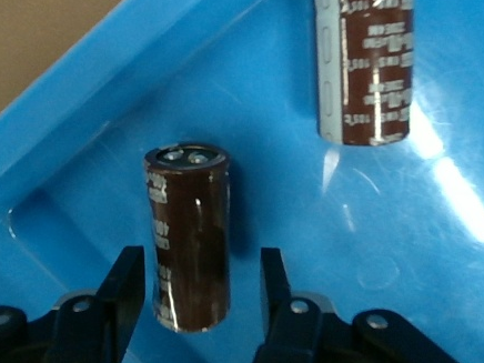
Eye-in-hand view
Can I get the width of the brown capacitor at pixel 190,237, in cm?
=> Roughly 2.5 centimetres.
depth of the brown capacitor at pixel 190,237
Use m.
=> 0.138 metres or so.
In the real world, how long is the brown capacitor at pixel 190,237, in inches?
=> That's around 2.5 inches.
